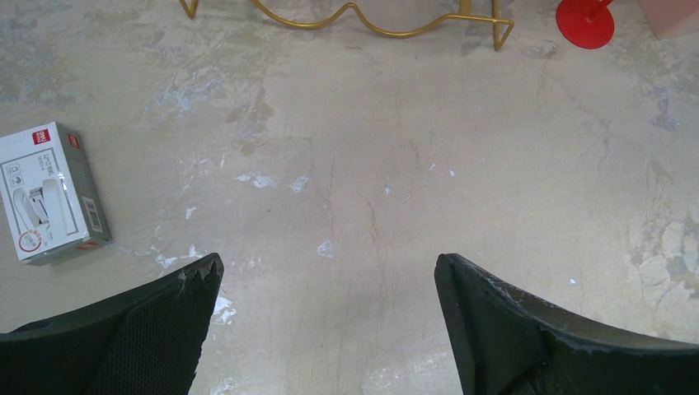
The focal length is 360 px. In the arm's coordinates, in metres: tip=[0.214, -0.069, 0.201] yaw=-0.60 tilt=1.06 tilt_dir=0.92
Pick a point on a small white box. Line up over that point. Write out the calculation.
Small white box: at (54, 213)
Spot straight below the gripper: (326, 273)
Error right in the picture ≈ -0.225 m
Error up in the picture ≈ 0.044 m
Picture right, in the arm's axes = (cos(yaw), sin(yaw)) = (cos(-0.60), sin(-0.60)) = (0.825, -0.565)
Picture up, in the arm's axes = (-sin(yaw), cos(yaw)) = (0.565, 0.825)
Move = error right × picture right + error up × picture up = -0.225 × (0.825, -0.565) + 0.044 × (0.565, 0.825) = (-0.161, 0.163) m
Goal = tip + move = (0.214, -0.069) + (-0.161, 0.163) = (0.053, 0.094) m
Distance to move = √((-0.161)² + 0.163²) = 0.229 m
Lined up before the move (within 0.02 m)? 0.229 ≥ 0.02, so no
